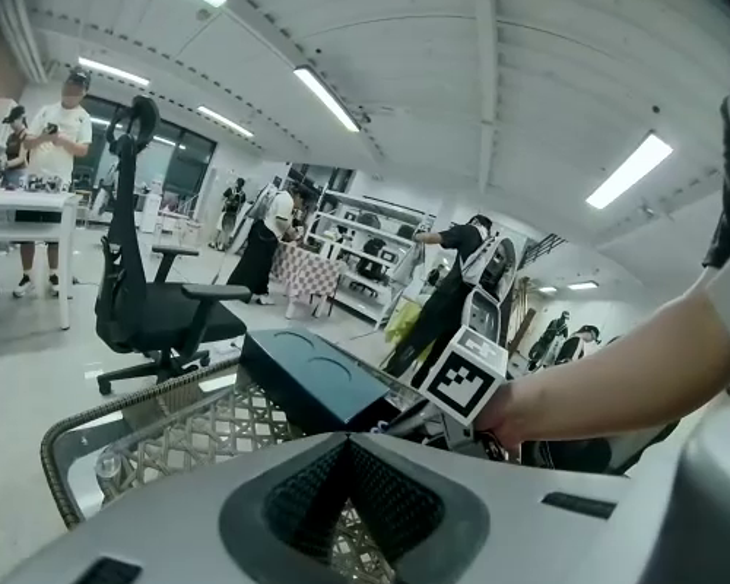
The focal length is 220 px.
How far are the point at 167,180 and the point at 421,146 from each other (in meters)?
5.42

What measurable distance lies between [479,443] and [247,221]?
2.61 meters

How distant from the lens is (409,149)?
3.39 m

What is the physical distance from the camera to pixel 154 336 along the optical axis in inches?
21.39

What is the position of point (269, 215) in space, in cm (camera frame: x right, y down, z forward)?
(-100.2, -83.8, 219.8)

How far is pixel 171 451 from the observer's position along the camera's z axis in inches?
6.48

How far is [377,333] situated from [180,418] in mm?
3056

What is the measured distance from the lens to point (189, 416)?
0.724 ft

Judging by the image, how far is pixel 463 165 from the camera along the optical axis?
3168 mm

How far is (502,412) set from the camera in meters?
0.18

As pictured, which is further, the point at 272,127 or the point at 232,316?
the point at 272,127

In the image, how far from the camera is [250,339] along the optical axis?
0.35 m

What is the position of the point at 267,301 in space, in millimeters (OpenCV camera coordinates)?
(-1177, 96, 2523)

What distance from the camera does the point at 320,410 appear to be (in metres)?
0.27

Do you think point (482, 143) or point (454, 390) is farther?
point (482, 143)

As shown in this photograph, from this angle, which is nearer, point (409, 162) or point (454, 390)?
point (454, 390)

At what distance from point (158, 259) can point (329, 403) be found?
3850 millimetres

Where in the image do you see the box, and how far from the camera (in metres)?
(314,375), 0.323 metres

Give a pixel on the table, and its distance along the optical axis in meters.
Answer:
(167,431), 0.183 meters
